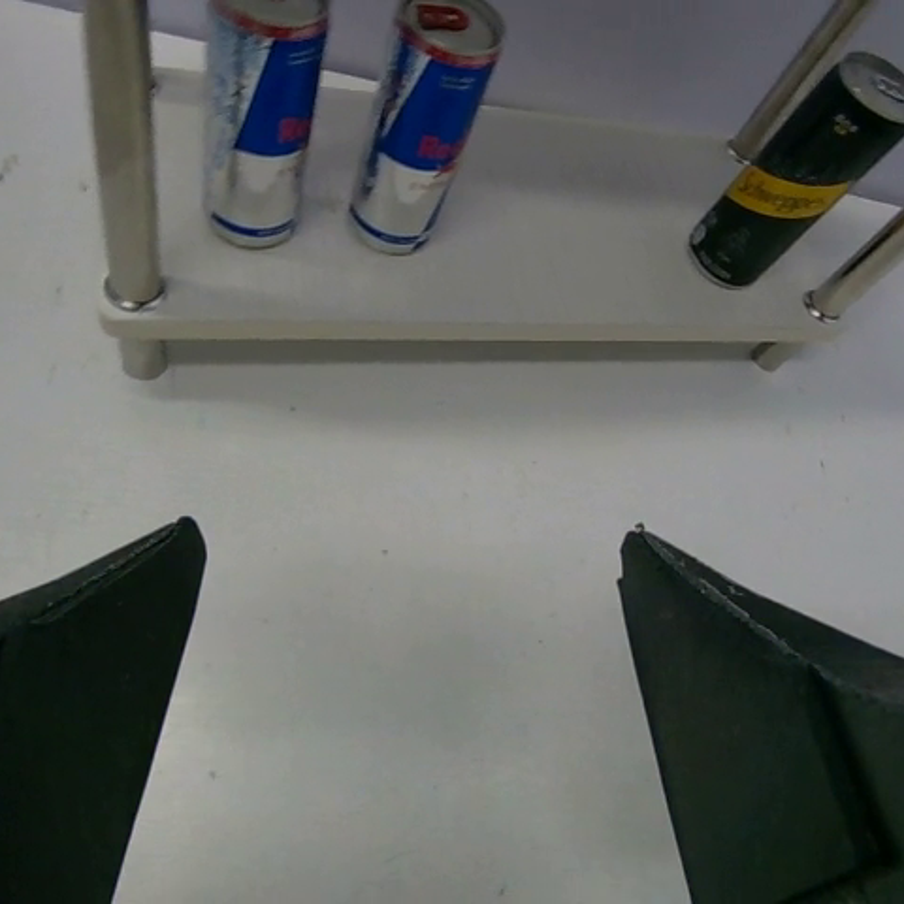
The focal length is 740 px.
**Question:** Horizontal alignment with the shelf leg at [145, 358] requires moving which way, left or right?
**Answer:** left

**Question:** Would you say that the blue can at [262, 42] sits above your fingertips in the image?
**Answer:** yes

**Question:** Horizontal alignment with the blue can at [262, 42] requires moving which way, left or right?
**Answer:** left

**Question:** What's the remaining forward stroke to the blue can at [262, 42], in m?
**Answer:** 0.247

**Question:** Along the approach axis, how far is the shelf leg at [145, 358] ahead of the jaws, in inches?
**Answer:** 8.7

